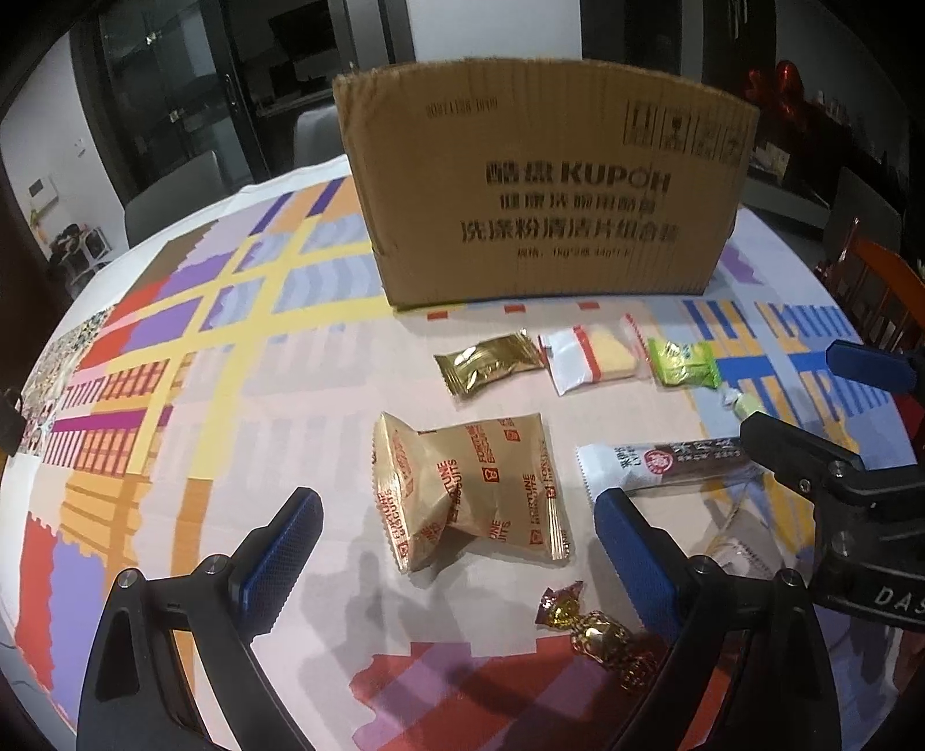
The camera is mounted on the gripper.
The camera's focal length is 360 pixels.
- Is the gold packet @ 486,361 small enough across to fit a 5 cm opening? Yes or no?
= yes
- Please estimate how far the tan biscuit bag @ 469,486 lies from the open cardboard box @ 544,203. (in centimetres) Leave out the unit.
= 14.5
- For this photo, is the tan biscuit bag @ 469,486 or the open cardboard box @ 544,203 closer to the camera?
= tan biscuit bag
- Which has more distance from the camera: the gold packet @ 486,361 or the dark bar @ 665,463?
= gold packet
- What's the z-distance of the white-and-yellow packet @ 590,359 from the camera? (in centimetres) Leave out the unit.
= 17.9
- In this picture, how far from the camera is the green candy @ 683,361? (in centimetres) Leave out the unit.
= 17.1
